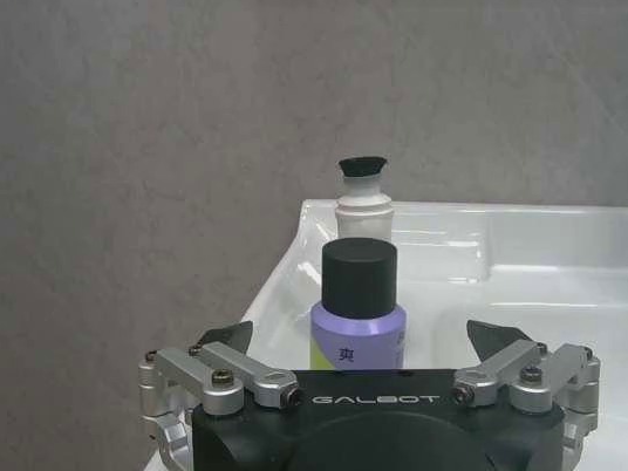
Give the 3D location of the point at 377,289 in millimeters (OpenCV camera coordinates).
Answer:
(28, 23, 199)

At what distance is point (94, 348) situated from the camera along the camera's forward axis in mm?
678

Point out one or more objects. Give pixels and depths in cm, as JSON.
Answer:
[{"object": "small purple black-capped facial cleanser", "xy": [357, 309], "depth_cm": 19.7}, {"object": "slim white shampoo", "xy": [362, 204], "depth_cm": 29.3}]

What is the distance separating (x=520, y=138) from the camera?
513mm

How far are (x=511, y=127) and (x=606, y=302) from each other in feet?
0.70

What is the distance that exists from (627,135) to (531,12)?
0.17m

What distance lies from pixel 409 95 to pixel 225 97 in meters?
0.22

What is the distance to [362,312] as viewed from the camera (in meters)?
0.20

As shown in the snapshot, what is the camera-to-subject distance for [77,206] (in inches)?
24.39

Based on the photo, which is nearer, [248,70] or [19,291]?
[248,70]

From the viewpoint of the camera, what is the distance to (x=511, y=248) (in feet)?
1.70

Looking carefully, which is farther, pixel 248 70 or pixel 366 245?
pixel 248 70

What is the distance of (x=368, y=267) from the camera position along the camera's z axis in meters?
0.20

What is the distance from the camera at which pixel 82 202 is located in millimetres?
616

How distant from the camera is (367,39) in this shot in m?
0.51

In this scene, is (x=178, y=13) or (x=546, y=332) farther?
(x=178, y=13)

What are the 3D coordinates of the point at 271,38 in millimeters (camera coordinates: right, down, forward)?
(-48, -226, 523)

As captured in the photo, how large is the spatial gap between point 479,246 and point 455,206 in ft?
0.18
